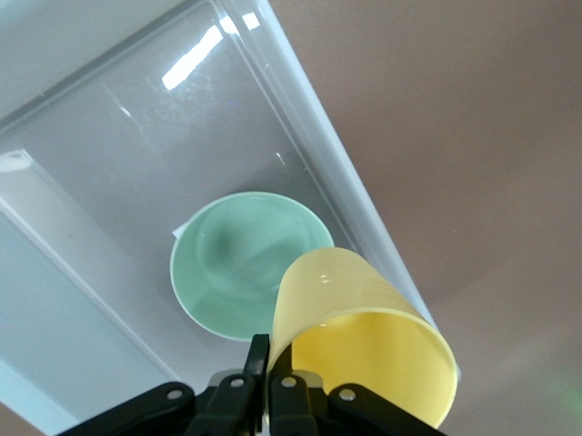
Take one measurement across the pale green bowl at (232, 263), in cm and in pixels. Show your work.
Real span ≈ 12.5 cm
Edge pixels: (193, 321), (285, 196)
Span in pixels = √((285 − 193)² + (321 − 196)²) = 155 px
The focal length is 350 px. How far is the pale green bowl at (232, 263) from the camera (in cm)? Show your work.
Distance = focal length × real span / span in pixels = 350 × 12.5 / 155 = 28.2 cm
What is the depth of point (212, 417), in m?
0.093
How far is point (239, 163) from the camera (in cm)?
27.7
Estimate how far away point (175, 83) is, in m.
0.251
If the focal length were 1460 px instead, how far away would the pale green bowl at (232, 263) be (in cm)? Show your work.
Distance = focal length × real span / span in pixels = 1460 × 12.5 / 155 = 117.7 cm
